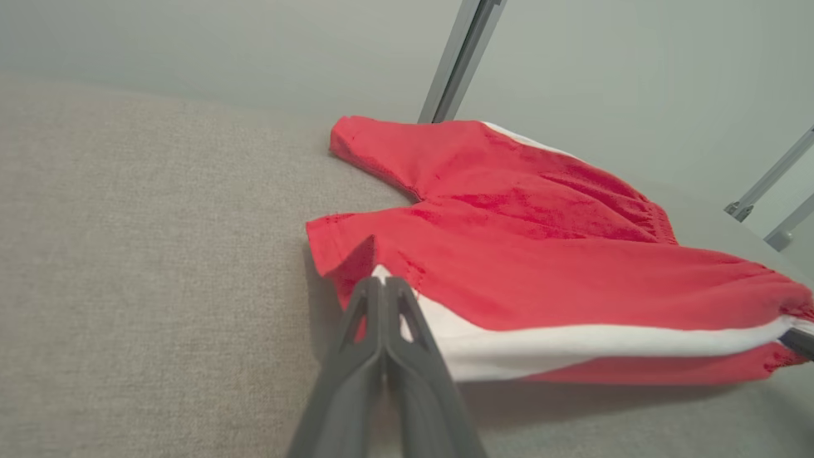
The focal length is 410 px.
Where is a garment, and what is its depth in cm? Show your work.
Position in the image: (540, 266)
Endpoints: (369, 212), (777, 369)
Apparent size = √((777 − 369)² + (369 − 212)²) = 437 px
True size ≈ 27.0 cm
Depth = focal length × true size ÷ apparent size = 410 × 27.0 ÷ 437 = 25.3 cm
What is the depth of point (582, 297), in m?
0.223
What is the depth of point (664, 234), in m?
0.338
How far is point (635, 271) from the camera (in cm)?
26.0
